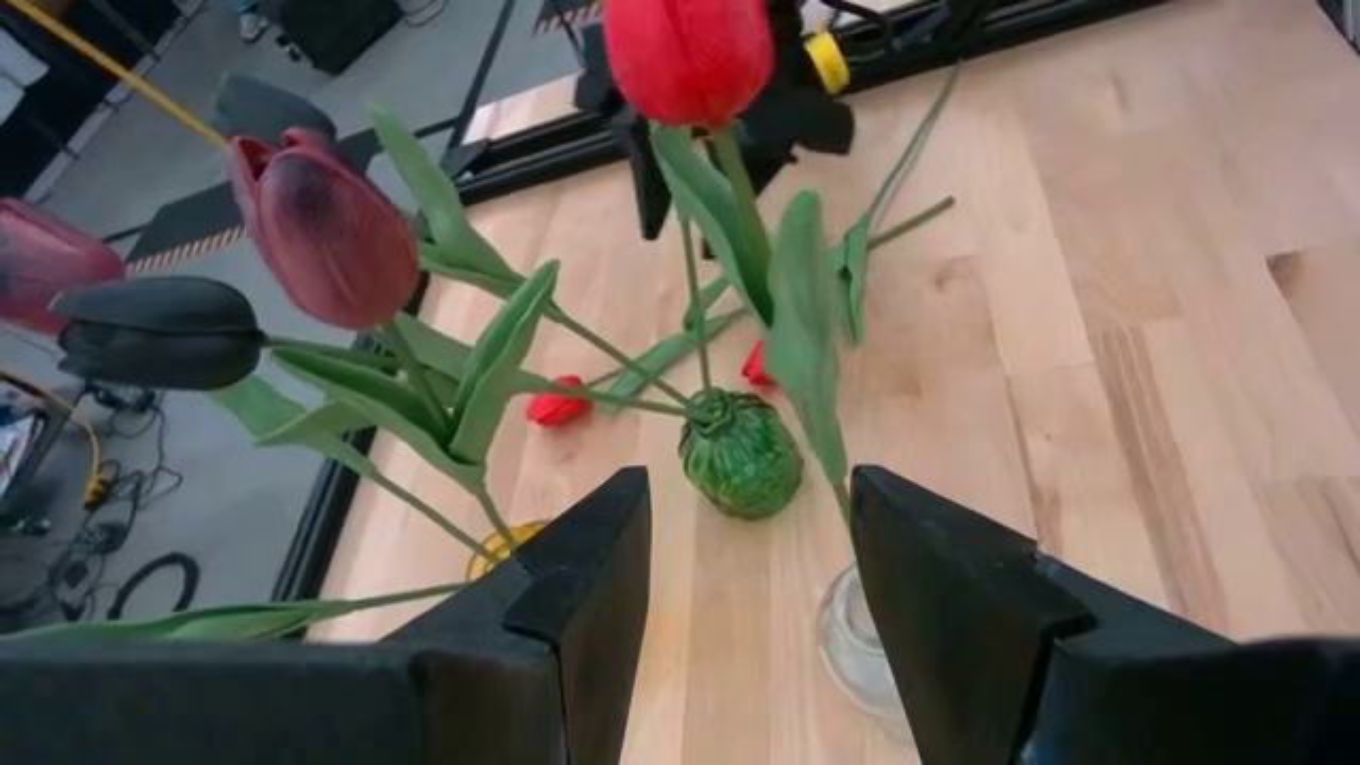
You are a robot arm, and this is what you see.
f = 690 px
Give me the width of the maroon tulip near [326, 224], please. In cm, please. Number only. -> 3.0
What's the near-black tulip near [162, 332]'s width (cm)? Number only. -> 3.2
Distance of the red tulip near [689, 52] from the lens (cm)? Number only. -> 14.3
